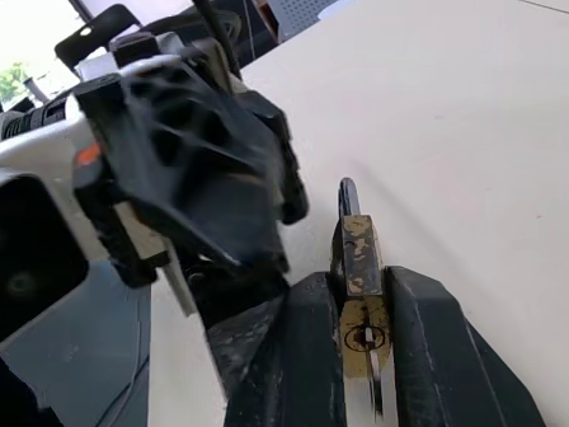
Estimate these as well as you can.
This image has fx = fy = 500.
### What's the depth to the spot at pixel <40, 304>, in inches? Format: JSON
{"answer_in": 5.7}

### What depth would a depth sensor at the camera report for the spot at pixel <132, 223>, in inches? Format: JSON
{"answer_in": 5.4}

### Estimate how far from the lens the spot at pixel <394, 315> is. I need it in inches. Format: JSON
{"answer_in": 3.3}

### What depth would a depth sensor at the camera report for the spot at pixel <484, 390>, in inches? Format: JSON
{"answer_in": 2.5}

